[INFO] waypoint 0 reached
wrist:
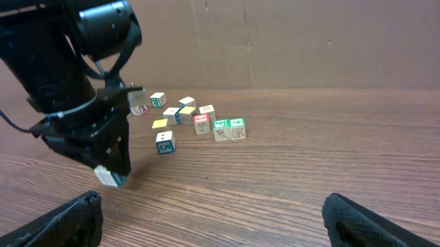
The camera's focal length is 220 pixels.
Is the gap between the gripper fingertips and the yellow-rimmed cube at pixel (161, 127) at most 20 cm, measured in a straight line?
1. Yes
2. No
2
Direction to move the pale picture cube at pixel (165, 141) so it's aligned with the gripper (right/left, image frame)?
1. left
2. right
2
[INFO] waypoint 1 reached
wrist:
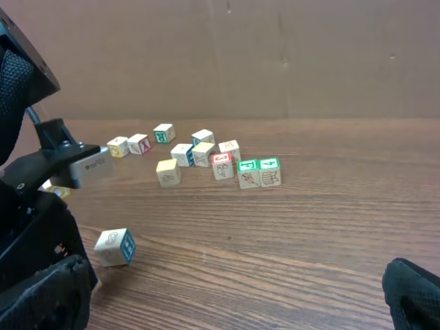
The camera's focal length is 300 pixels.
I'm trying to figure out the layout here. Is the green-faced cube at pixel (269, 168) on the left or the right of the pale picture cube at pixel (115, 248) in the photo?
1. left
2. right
2
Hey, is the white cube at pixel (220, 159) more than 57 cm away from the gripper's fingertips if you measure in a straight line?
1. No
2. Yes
1
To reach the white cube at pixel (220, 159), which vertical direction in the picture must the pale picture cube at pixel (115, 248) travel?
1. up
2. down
1
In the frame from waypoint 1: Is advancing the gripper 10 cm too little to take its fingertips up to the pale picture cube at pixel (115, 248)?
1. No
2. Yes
2
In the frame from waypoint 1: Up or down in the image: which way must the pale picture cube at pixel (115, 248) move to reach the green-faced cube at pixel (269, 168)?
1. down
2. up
2
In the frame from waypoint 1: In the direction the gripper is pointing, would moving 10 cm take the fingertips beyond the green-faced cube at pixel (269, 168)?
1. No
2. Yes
1
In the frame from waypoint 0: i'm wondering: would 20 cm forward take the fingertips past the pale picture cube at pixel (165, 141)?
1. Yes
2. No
2
